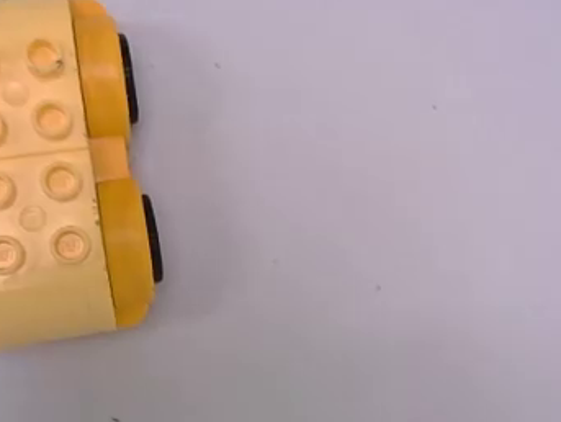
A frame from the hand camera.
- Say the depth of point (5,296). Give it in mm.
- 156mm
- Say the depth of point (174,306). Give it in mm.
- 200mm
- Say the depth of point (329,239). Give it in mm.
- 214mm
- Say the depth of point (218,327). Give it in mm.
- 203mm
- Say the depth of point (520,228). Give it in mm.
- 232mm
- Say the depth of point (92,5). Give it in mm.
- 176mm
